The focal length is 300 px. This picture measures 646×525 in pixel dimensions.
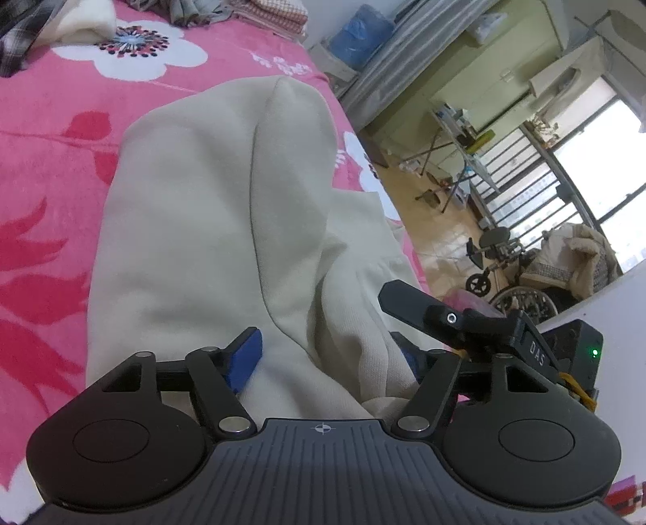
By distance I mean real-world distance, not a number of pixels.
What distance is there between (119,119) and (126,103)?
31 mm

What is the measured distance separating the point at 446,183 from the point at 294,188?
8.922 ft

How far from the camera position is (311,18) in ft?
4.449

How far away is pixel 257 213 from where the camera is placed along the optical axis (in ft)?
0.559

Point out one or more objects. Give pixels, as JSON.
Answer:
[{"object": "pink floral blanket", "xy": [49, 170]}]

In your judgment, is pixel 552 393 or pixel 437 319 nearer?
pixel 552 393

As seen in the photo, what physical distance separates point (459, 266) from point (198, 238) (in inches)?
79.37

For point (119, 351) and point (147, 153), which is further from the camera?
point (147, 153)

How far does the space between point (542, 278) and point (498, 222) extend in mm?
1702

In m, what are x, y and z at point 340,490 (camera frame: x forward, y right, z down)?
(0.043, 0.003, 0.040)

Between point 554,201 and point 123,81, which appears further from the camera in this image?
point 554,201

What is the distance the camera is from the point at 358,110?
5.440 ft

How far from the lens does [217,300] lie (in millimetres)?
151

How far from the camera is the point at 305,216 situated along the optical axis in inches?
7.09

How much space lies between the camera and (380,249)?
0.324 metres

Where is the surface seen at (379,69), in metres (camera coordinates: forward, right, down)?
(1.454, 0.319, -1.130)

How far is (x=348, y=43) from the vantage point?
1.420 meters

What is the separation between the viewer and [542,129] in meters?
2.186
